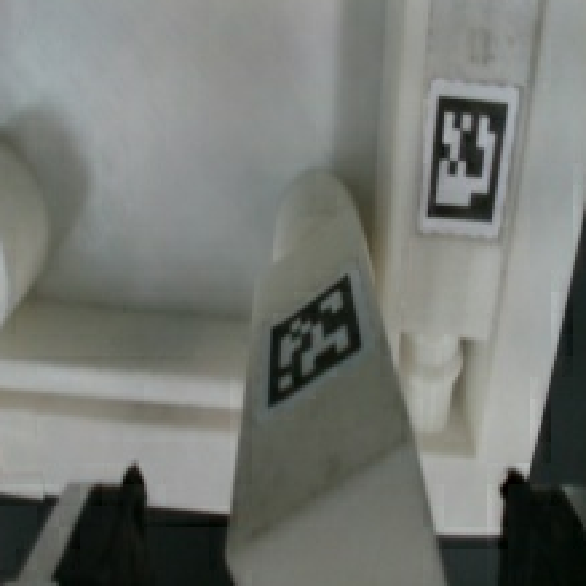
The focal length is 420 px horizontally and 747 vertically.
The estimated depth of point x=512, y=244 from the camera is 12.6 cm.
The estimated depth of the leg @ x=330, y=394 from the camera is 7.6 cm.
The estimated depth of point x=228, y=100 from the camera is 14.1 cm.
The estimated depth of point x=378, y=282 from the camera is 13.4 cm.
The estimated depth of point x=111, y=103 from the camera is 14.2 cm.
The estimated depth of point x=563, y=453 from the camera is 18.0 cm.
